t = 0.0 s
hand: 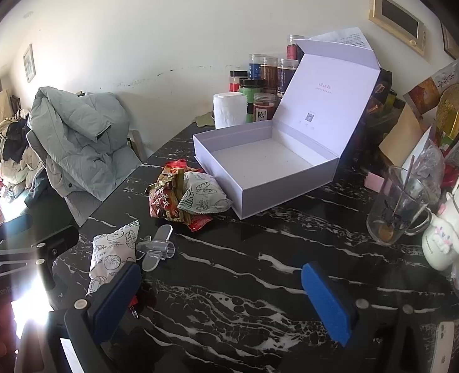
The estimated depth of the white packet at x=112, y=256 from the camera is 20cm.
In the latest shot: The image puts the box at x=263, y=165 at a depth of 41cm.
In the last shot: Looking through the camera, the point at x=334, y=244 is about 25cm away.
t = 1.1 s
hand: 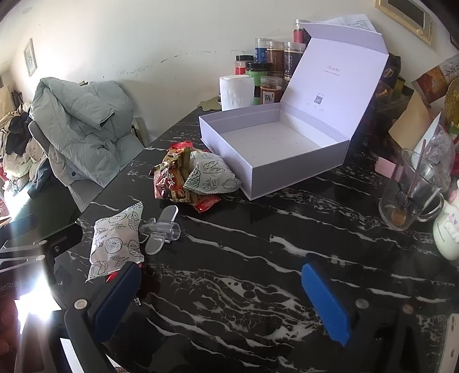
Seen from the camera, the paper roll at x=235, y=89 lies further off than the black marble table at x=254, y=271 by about 21cm.
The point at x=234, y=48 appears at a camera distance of 56cm.
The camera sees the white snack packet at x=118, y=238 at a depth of 19cm.
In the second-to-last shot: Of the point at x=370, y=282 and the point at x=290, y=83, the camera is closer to the point at x=370, y=282.
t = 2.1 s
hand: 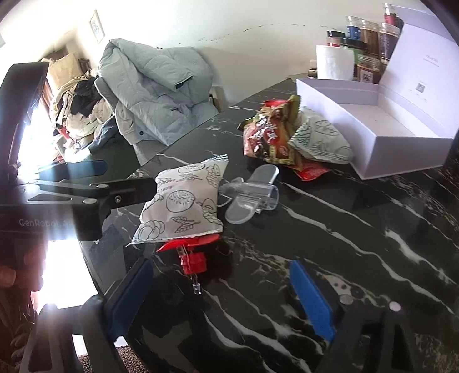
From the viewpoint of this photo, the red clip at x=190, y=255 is 14cm away.
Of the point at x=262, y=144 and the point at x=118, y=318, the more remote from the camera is the point at x=262, y=144.
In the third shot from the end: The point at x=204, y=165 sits 40cm from the camera.
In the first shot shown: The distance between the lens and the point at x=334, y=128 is 34cm.
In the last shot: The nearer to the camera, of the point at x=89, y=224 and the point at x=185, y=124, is the point at x=89, y=224.
